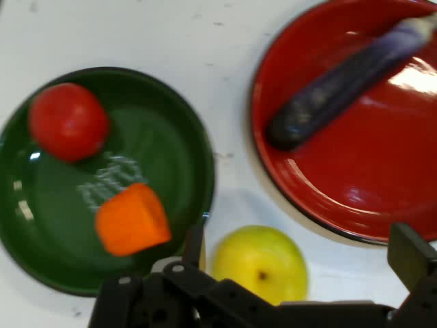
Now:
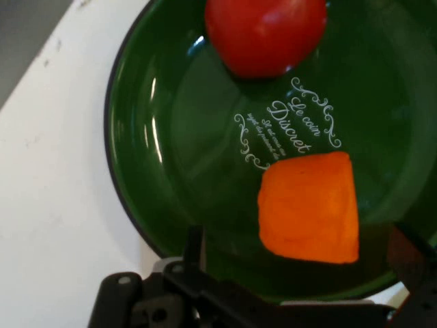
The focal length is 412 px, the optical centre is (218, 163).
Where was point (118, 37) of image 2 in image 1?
out of view
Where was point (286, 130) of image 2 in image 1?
[113, 184]
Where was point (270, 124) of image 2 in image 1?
[102, 184]
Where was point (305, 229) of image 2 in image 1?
[124, 232]
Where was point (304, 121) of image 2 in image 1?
[122, 174]
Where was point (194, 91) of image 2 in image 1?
[47, 180]
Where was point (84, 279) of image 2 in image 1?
out of view
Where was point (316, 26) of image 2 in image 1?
[99, 120]
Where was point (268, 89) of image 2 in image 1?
[94, 163]
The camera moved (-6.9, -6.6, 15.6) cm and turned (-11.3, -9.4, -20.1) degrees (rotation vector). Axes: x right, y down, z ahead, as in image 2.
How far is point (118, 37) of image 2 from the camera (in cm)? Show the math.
Same point in image 1: out of view, so can't triangulate
Depth by eye ≈ 30.0 cm
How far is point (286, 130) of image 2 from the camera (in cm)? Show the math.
Same point in image 1: (113, 184)
Lens distortion: small
With the camera's turn undone = (113, 184) rotated by (11.3, 9.4, 20.1) degrees = (194, 79)
Parallax in x = 194 - 286 = -92 px
Pixels from centre = 194 - 218 = -24 px
Depth = (focal length * move right - pixels from centre * move ahead) / parallax = (412 * (-6.9) - (-24) * 15.6) / (-92) = (-2842.8 - (-374.4)) / (-92) = -2468.4 / (-92) = 26.8 cm
